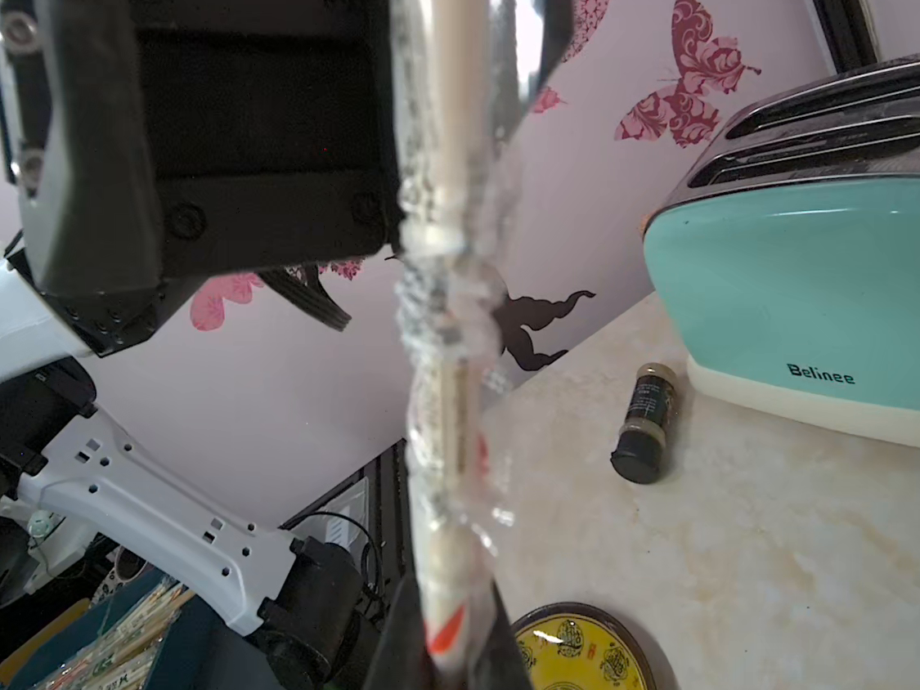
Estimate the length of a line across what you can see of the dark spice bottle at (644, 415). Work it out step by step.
Real size ≈ 11.2 cm
Edges: (632, 481), (655, 363)
Apparent size = sqrt((655 - 632)^2 + (481 - 363)^2) = 120 px
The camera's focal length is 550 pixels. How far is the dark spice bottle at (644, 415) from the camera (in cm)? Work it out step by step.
Depth = focal length * real size / apparent size = 550 * 11.2 / 120 = 51.3 cm
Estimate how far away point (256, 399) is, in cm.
74.0
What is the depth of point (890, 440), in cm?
37.5
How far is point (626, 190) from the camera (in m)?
0.704
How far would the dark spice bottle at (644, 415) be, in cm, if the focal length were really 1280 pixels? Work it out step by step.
Depth = focal length * real size / apparent size = 1280 * 11.2 / 120 = 119.5 cm
